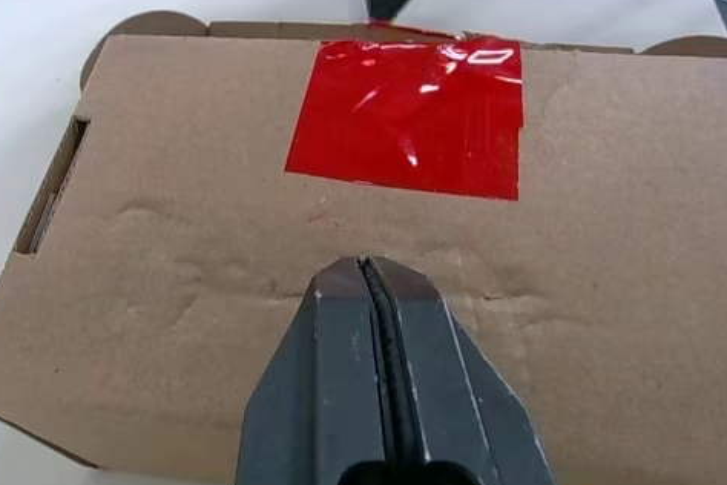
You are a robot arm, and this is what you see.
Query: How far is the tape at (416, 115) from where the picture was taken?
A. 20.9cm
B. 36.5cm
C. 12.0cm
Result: C
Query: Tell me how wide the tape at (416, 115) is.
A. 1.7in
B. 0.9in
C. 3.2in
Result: A
